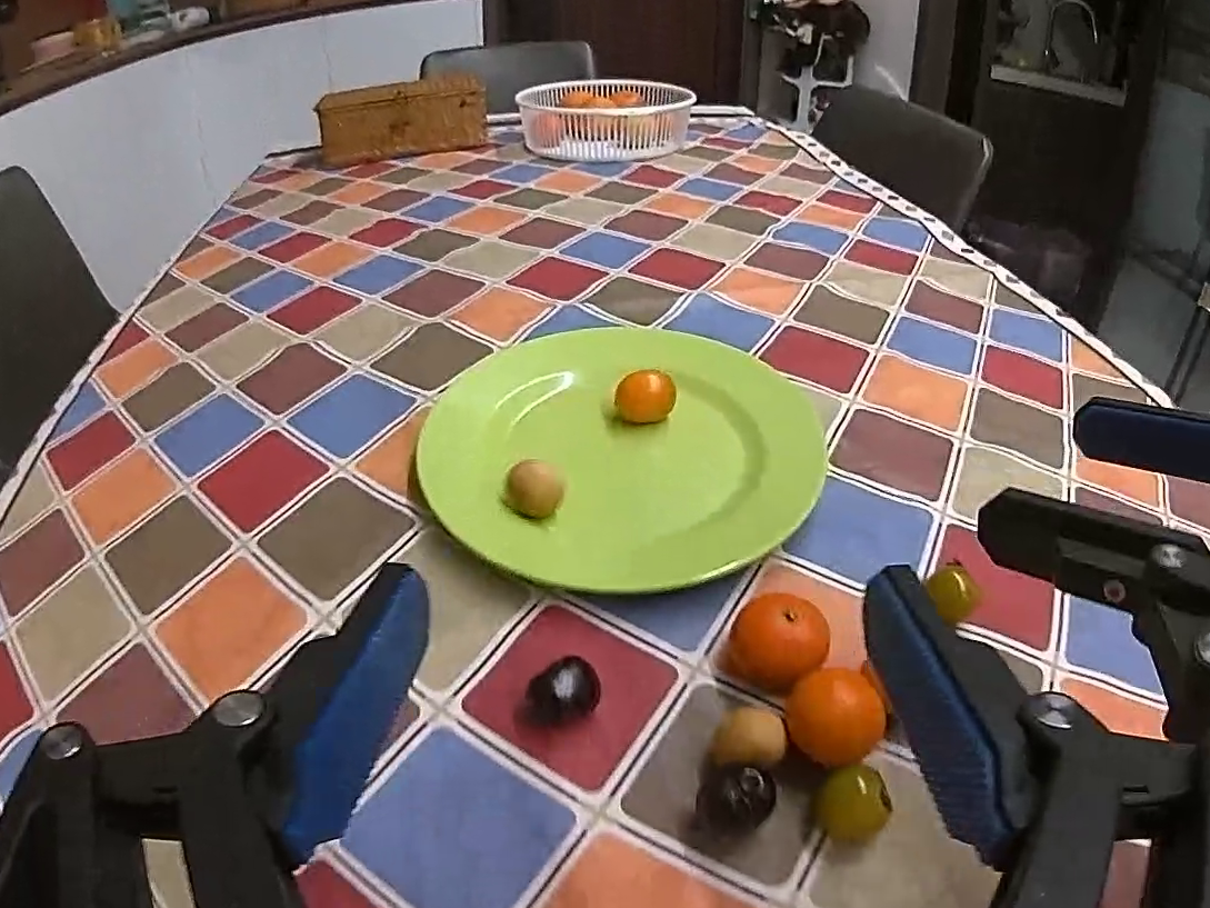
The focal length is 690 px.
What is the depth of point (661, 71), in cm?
233.4
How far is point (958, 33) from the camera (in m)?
1.693
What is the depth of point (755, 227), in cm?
68.1
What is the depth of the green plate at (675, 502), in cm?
35.9
